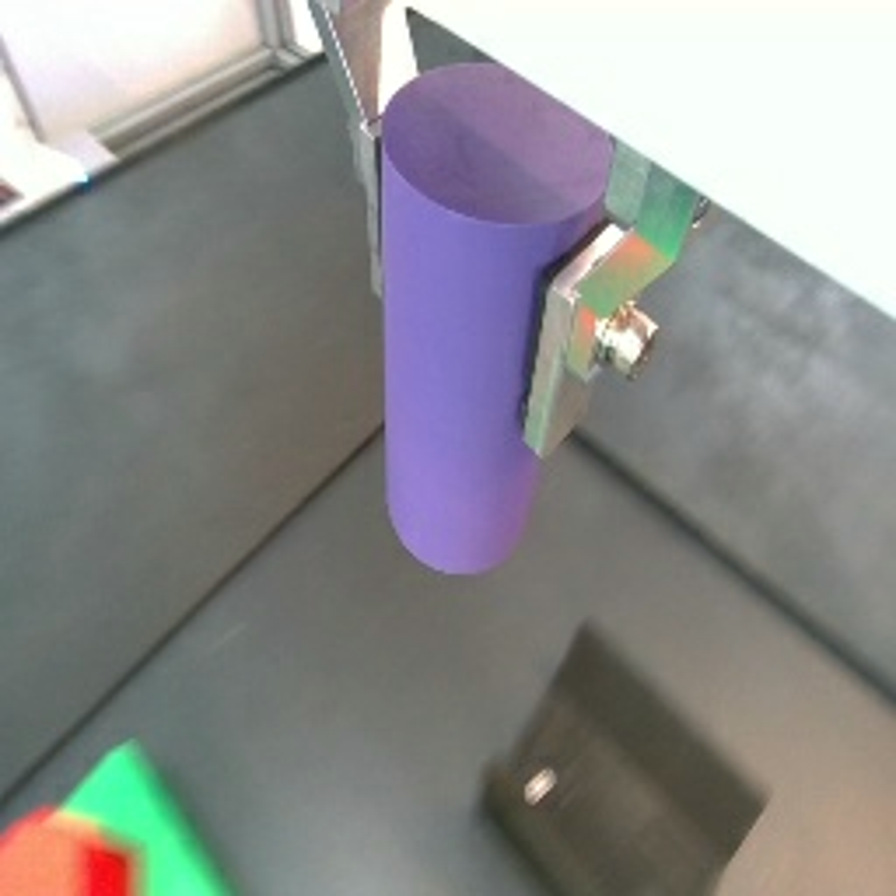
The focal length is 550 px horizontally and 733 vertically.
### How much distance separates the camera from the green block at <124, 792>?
~28.5 centimeters

